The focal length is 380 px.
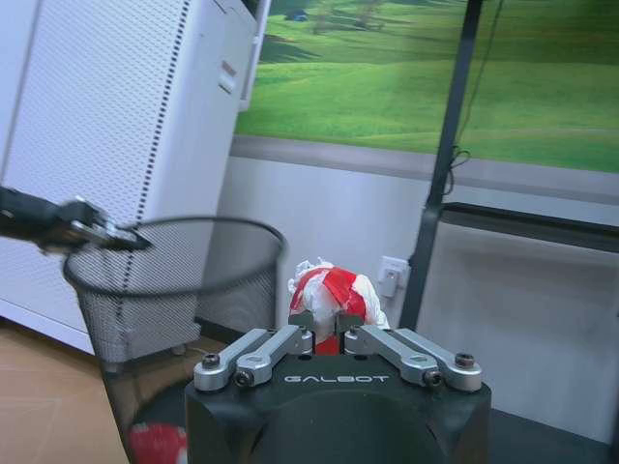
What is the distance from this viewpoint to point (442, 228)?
3.742ft

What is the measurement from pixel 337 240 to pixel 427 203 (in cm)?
34.1

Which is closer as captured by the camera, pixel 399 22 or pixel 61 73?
pixel 61 73

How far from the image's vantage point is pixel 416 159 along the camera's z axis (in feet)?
3.90

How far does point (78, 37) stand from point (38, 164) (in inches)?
14.39

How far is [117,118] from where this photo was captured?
941 millimetres

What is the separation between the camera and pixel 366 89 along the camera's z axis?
4.146ft

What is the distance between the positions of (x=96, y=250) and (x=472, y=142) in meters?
1.07

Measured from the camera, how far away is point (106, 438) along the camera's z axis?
70.5 cm

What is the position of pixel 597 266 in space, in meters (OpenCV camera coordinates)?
(0.779, 0.083, 0.997)

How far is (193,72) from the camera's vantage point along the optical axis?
0.94 metres

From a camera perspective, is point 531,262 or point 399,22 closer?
point 531,262

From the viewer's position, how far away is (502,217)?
2.702ft

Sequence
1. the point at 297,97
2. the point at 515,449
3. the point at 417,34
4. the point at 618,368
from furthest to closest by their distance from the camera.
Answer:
the point at 297,97, the point at 417,34, the point at 618,368, the point at 515,449

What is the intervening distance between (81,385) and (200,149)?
645 mm

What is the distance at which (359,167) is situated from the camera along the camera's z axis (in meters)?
1.25

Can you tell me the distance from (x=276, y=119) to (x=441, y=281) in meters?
0.80

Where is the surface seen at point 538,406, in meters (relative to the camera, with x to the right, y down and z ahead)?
(0.637, 0.468, 1.022)

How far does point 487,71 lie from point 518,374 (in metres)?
0.89

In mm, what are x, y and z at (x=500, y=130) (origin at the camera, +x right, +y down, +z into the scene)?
(577, -308, 1106)

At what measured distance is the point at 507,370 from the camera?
3.462 feet

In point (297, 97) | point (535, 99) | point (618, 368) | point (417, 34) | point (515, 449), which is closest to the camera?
point (515, 449)

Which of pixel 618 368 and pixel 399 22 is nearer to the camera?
pixel 618 368
